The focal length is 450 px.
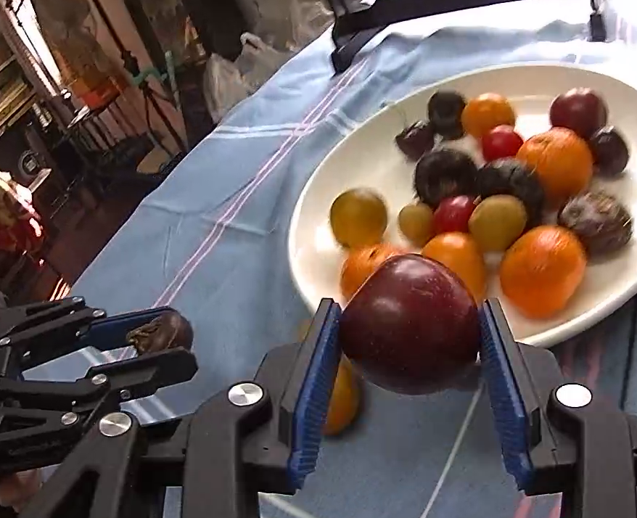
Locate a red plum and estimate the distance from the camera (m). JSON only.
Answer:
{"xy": [410, 331], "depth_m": 0.112}

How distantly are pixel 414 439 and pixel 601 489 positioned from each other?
0.510 ft

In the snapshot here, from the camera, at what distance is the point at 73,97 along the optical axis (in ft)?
9.598

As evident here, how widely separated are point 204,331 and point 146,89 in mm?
2103

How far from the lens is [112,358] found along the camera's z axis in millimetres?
357

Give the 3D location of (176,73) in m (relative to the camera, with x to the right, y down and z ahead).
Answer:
(-0.667, -0.790, 1.810)

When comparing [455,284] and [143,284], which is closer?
[455,284]

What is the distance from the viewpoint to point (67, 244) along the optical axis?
114.20 inches

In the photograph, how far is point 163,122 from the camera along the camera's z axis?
2304 millimetres

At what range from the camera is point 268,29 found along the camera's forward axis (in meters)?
1.540

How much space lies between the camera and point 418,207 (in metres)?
0.262

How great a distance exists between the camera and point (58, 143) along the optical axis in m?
3.642

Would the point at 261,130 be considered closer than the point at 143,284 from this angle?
No

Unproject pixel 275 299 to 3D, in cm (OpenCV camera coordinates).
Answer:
(-3.0, 2.9, 30.9)

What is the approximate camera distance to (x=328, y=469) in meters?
0.211

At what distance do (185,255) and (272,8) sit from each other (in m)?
1.413

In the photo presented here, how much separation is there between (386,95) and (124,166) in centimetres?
295.9

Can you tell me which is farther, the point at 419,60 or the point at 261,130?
the point at 261,130
